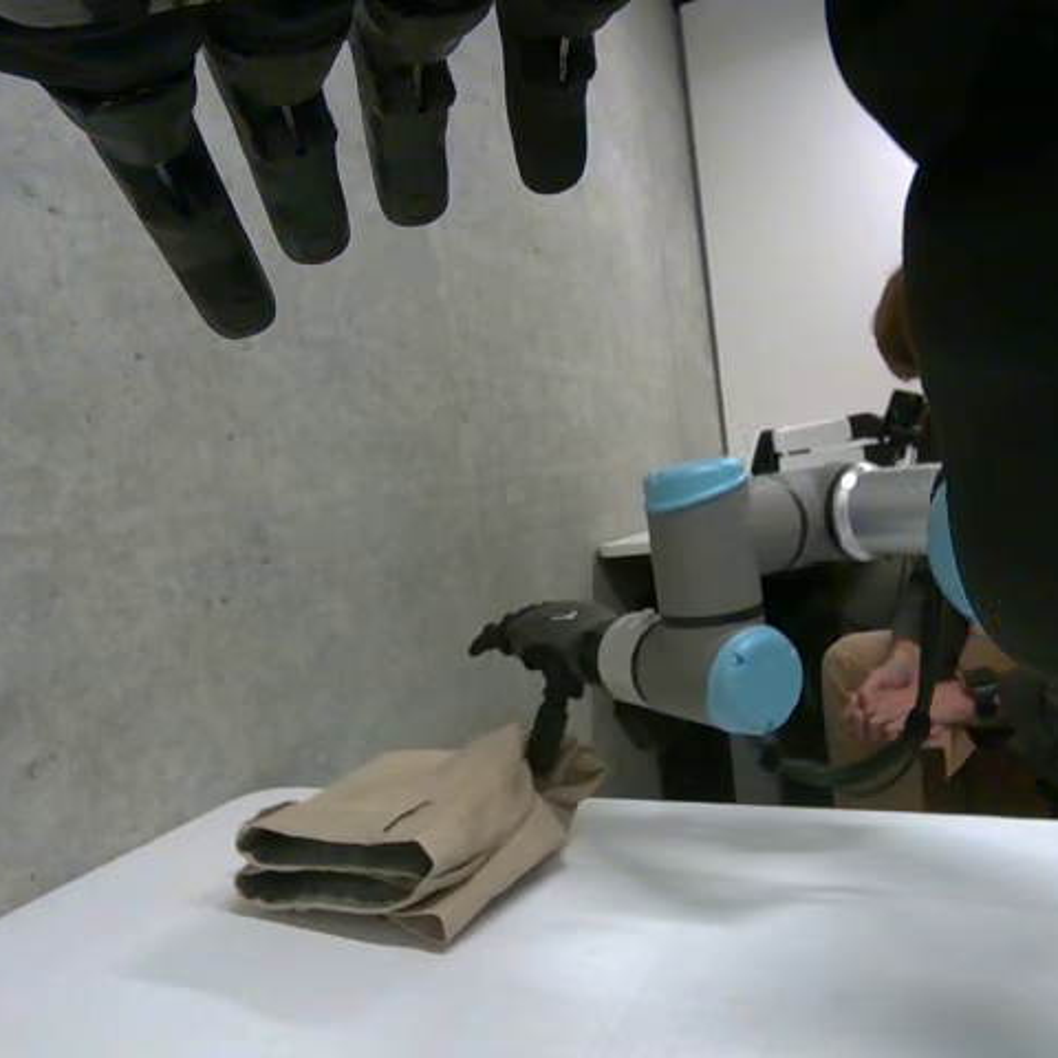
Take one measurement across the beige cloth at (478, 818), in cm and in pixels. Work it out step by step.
Actual size ≈ 24.9 cm
Endpoints: (285, 910), (598, 762)
Size in pixels = √((598 - 285)² + (910 - 762)²) = 346 px
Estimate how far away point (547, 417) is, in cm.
168.4
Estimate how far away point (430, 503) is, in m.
1.295
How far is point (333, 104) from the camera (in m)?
1.152
